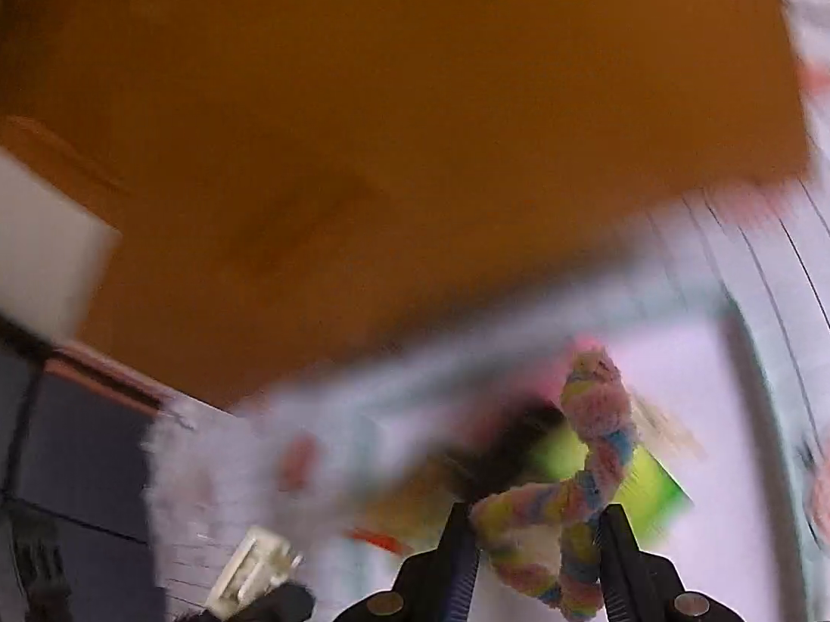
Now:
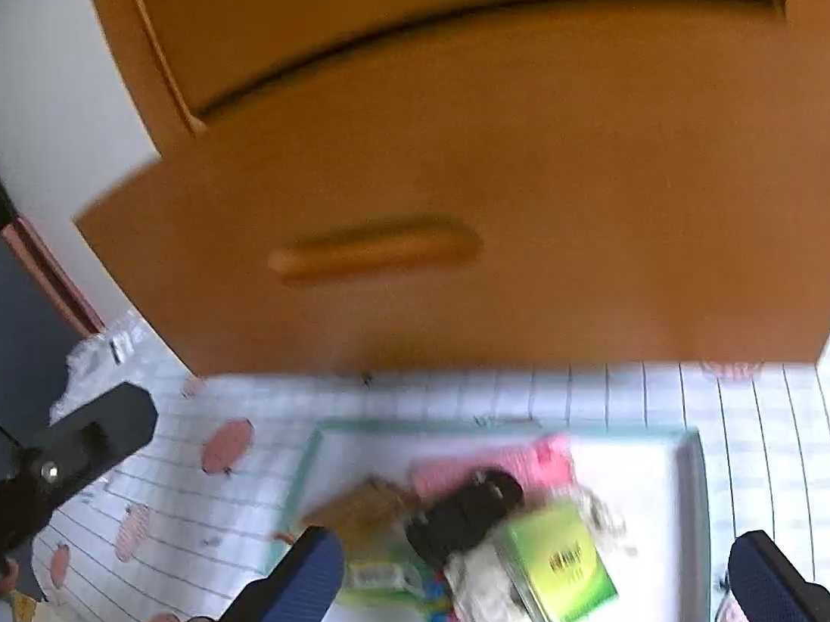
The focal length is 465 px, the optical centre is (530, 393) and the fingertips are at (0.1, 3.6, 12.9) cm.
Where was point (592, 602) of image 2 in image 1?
[665, 518]
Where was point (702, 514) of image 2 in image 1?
[760, 382]
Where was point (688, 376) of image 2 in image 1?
[712, 235]
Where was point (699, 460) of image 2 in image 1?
[742, 326]
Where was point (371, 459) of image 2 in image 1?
[423, 430]
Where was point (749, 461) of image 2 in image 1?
[797, 306]
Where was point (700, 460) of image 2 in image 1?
[743, 325]
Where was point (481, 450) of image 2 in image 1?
[522, 385]
